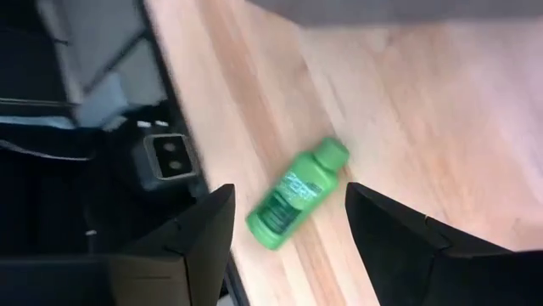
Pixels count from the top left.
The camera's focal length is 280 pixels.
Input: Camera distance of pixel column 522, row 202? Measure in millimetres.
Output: approximately 153 millimetres
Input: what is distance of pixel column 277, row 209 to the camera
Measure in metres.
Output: approximately 0.206 metres
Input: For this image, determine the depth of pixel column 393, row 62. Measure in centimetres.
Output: approximately 18.3 centimetres
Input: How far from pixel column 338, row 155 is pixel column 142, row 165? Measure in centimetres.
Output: approximately 17.0 centimetres
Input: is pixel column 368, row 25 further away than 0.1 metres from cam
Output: yes
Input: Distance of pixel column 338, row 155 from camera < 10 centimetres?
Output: no
